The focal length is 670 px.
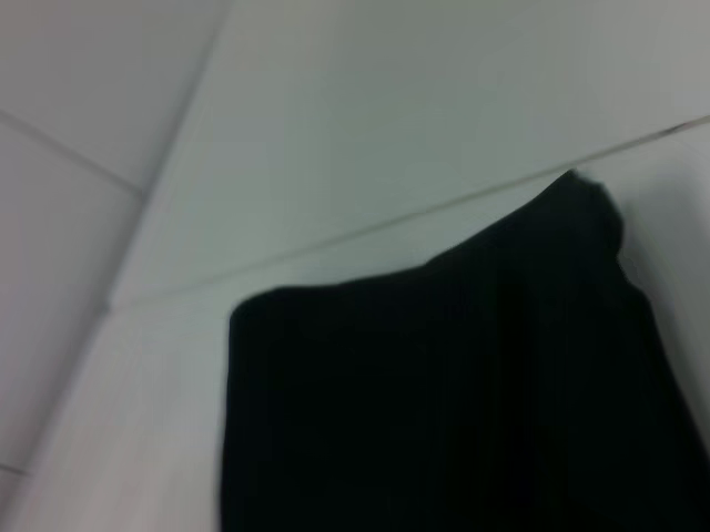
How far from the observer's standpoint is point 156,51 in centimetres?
96.3

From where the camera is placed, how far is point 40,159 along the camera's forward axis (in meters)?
0.843

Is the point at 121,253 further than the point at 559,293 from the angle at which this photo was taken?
Yes

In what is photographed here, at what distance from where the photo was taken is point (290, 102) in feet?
2.188

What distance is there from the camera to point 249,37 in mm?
835

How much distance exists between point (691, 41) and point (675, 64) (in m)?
0.015

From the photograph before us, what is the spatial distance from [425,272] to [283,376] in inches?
4.87

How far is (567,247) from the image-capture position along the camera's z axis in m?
0.353

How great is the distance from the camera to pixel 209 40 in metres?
0.938

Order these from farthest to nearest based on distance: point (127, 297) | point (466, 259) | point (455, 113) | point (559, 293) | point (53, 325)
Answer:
point (53, 325)
point (127, 297)
point (455, 113)
point (466, 259)
point (559, 293)

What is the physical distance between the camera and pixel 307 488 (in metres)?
0.398

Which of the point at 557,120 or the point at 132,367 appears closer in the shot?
the point at 557,120

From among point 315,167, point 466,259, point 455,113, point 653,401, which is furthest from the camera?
point 315,167

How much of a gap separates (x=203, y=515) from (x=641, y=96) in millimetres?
375

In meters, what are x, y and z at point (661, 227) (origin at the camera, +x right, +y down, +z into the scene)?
(0.143, -0.019, 0.323)

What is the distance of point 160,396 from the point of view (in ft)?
1.853

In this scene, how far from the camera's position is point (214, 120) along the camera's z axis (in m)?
0.786

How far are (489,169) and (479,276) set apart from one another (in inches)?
3.18

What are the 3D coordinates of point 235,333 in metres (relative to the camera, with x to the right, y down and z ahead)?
(-0.098, 0.050, 0.520)

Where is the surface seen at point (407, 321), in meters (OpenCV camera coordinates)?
(0.028, 0.033, 0.407)

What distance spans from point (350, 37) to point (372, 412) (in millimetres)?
398

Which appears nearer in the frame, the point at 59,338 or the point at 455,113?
the point at 455,113

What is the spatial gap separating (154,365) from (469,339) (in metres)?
0.339
